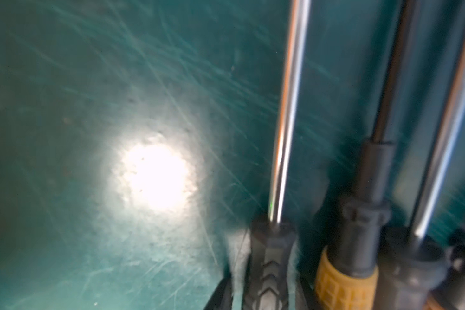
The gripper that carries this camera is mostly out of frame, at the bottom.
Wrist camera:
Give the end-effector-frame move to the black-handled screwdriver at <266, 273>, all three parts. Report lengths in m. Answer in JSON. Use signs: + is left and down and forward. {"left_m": -0.003, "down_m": -0.027, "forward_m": -0.009}
